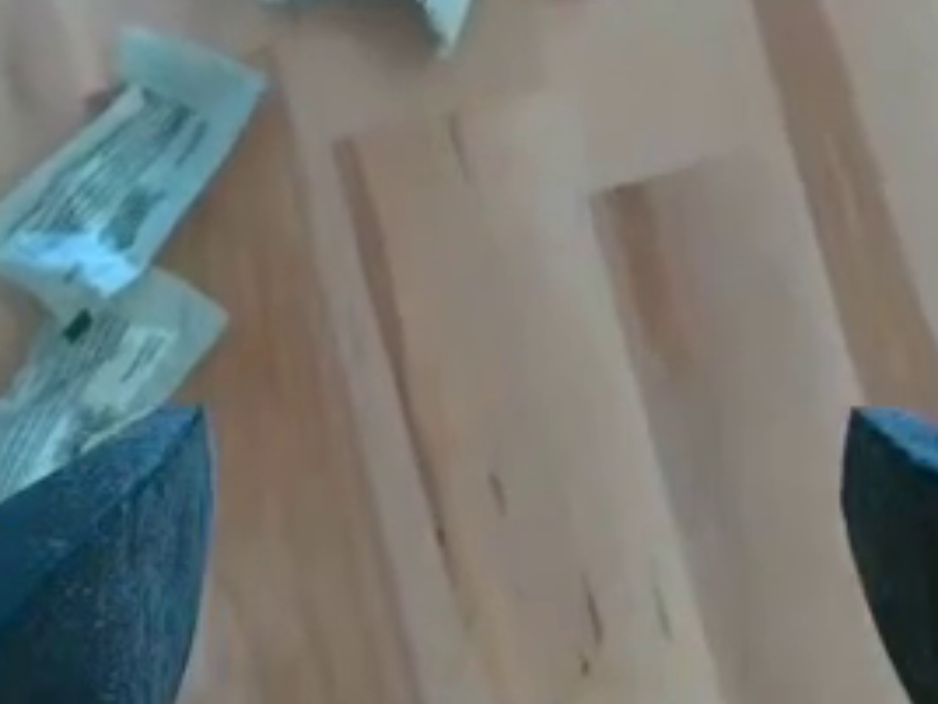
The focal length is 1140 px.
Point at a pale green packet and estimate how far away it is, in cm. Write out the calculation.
Pixel: (71, 236)
Edge pixels: (29, 291), (211, 51)
Apparent size = sqrt((211 - 29)**2 + (291 - 51)**2) = 301 px
Actual size ~ 5.6 cm
Distance = focal length * actual size / apparent size = 1140 * 5.6 / 301 = 21.2 cm
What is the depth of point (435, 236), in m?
0.222
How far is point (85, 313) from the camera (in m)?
0.208
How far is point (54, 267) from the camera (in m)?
0.207
